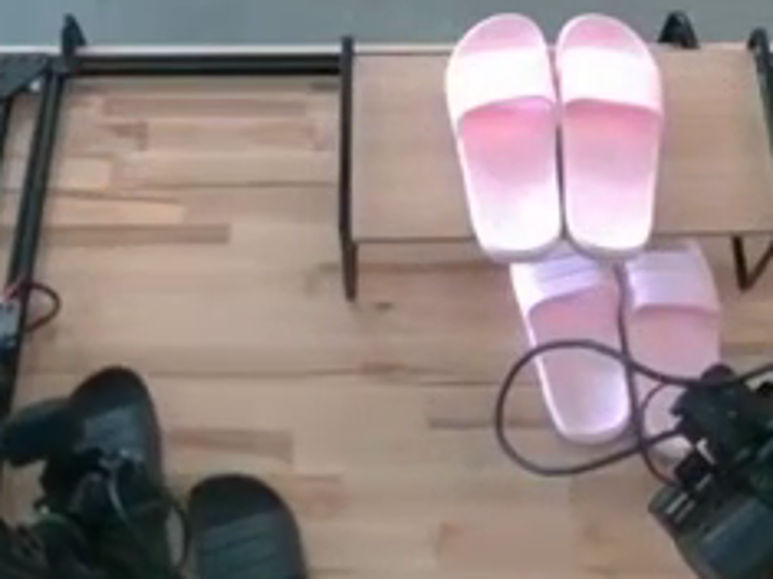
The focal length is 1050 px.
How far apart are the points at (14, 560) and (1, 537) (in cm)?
1.8
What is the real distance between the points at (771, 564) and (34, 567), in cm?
48.5
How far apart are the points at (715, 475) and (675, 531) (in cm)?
5.7
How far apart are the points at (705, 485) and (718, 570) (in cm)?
14.5
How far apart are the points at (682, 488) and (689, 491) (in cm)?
0.6
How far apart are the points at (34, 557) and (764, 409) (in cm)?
52.6
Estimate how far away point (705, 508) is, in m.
0.797
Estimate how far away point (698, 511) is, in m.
0.796
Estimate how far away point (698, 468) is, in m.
0.829
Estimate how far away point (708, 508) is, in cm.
79.7
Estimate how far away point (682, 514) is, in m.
0.794
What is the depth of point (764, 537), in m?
0.679
